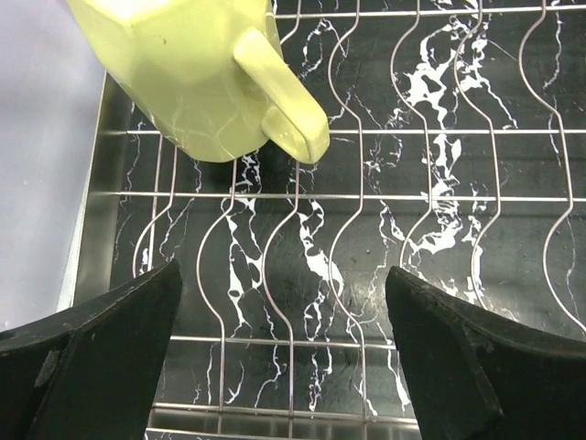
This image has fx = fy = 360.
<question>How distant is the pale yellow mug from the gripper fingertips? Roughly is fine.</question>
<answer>Estimated at 0.08 m.</answer>
